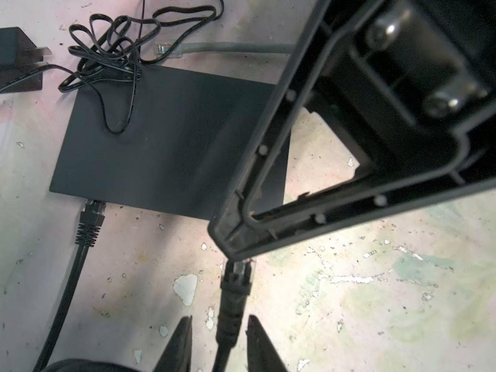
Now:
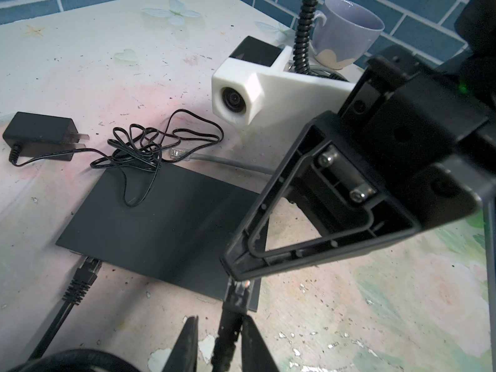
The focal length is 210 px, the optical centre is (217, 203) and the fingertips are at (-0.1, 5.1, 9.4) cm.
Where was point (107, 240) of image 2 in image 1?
[102, 178]
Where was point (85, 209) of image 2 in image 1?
[69, 147]
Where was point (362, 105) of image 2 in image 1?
out of view
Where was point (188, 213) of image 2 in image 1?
[188, 130]
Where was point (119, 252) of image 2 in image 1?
[121, 189]
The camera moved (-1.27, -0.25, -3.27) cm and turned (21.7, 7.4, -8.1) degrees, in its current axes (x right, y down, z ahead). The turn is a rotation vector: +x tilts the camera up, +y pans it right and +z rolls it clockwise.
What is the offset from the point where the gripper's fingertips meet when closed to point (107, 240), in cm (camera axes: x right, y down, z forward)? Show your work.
In image 1: (102, 178)
Lens distortion: small
Corrected for the turn = (102, 178) rotated by (-21.7, -7.4, 8.1) degrees = (61, 240)
Shift in x = 61 − 107 = -46 px
Pixels from centre = 61 − 217 = -156 px
Depth = (focal length × move right − pixels from centre × move ahead) ÷ shift = (210 × (-1.27) − (-156) × (-3.27)) ÷ (-46) = (-266.7 − 510.12) ÷ (-46) = -776.82 ÷ (-46) = 16.9 cm
Right of the camera ≈ -8.8 cm
Down from the camera ≈ 2.8 cm
From the fingertips = (right, down, depth) − fingertips = (-8.8, 2.8, 16.9) − (-0.1, 5.1, 9.4) = (-8.7, -2.3, 7.5) cm
Between the fingers? no
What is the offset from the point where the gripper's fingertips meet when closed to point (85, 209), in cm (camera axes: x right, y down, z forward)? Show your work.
In image 1: (69, 147)
Lens distortion: small
Corrected for the turn = (69, 147) rotated by (-21.7, -7.4, 8.1) degrees = (37, 203)
Shift in x = 37 − 85 = -48 px
Pixels from centre = 37 − 217 = -180 px
Depth = (focal length × move right − pixels from centre × move ahead) ÷ shift = (210 × (-1.27) − (-180) × (-3.27)) ÷ (-48) = (-266.7 − 588.6) ÷ (-48) = -855.3 ÷ (-48) = 17.8 cm
Right of the camera = (x − centre x) × depth ÷ focal length = (85 − 217) × 17.8 ÷ 210 = -11.2 cm
Down from the camera = (y − centre y) × depth ÷ focal length = (209 − 203) × 17.8 ÷ 210 = 0.5 cm
From the fingertips = (right, down, depth) − fingertips = (-11.2, 0.5, 17.8) − (-0.1, 5.1, 9.4) = (-11.1, -4.6, 8.4) cm
Between the fingers? no
